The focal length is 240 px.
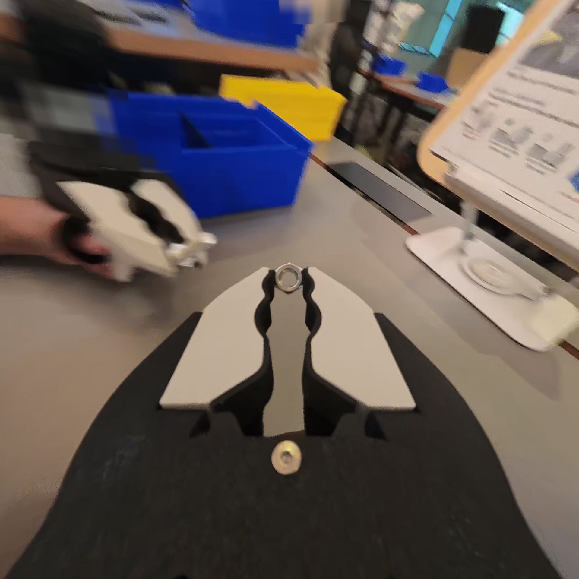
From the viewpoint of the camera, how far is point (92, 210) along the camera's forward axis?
161mm

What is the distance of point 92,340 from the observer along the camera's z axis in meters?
0.226

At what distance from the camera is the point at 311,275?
0.118m

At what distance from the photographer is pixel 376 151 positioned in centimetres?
265.3

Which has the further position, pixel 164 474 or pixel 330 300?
pixel 330 300

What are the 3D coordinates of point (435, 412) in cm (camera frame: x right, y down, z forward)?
(3.7, 3.1, 6.1)

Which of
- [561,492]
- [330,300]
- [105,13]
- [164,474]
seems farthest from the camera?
[105,13]

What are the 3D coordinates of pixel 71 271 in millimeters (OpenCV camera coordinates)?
(-245, -20, 272)

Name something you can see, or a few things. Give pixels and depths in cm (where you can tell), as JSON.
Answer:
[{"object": "bolt", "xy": [194, 247], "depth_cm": 17.2}, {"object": "yellow bin", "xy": [288, 103], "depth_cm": 56.2}, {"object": "silver hex nut", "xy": [288, 280]}]

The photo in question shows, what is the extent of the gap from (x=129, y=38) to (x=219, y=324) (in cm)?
71.2

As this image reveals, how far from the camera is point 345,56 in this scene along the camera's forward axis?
4.130 feet

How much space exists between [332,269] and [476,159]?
8.50 inches

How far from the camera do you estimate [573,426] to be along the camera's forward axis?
24.4cm

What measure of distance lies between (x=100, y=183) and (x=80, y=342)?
0.469 feet

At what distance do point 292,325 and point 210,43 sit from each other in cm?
69.4

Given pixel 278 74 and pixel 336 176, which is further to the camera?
pixel 278 74

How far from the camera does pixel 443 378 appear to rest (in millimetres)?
70

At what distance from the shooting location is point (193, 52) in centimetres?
54.8
